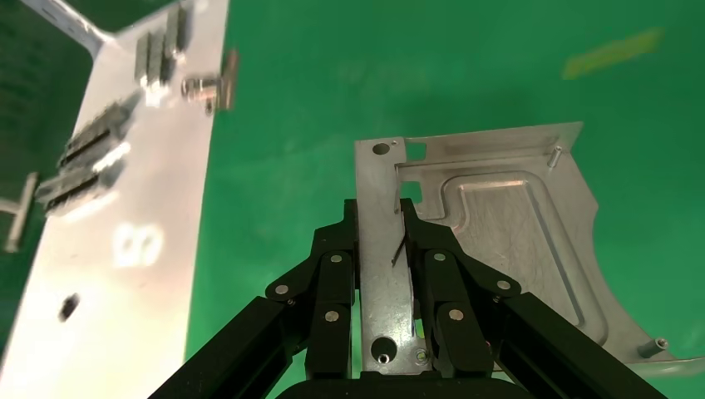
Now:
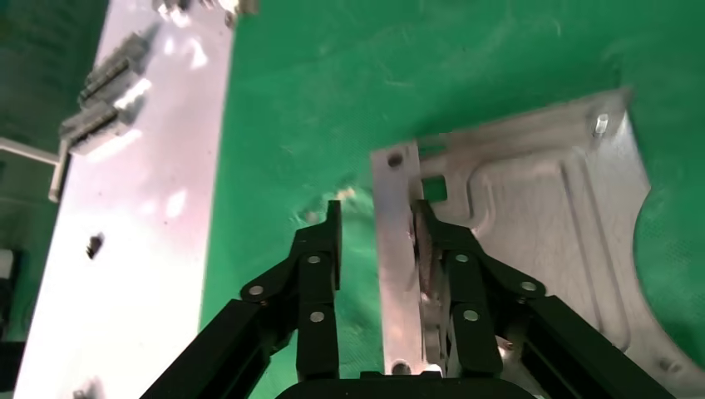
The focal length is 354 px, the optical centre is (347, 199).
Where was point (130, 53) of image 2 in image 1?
[111, 120]
